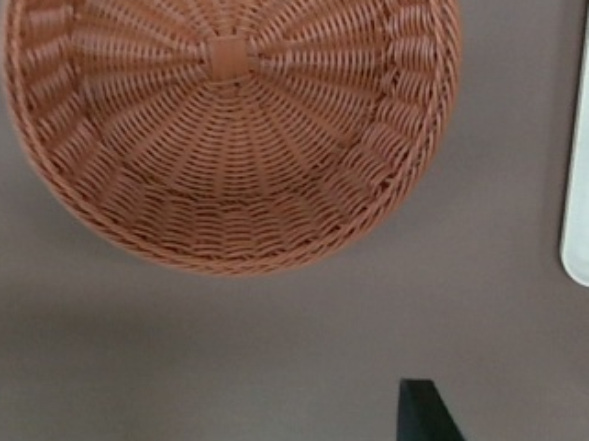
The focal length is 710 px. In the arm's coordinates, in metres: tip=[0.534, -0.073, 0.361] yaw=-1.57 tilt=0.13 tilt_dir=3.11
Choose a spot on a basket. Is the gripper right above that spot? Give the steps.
Basket: pixel (232, 50)
Spot straight below the gripper: (228, 89)
Offset right in the image ≈ 0.003 m
Offset up in the image ≈ 0.028 m
Image right, in the arm's axes = (cos(yaw), sin(yaw)) = (cos(-1.57), sin(-1.57)) = (0.001, -1.000)
Image up, in the arm's axes = (-sin(yaw), cos(yaw)) = (1.000, 0.001)
Move = offset right * image right + offset up * image up = 0.003 * (0.001, -1.000) + 0.028 * (1.000, 0.001) = (0.028, -0.003) m
Goal = tip + move = (0.534, -0.073) + (0.028, -0.003) = (0.562, -0.076) m
Length of the move = sqrt(0.028^2 + (-0.003)^2) = 0.028 m
Lined up (within 0.02 m)? 0.028 >= 0.02, so no
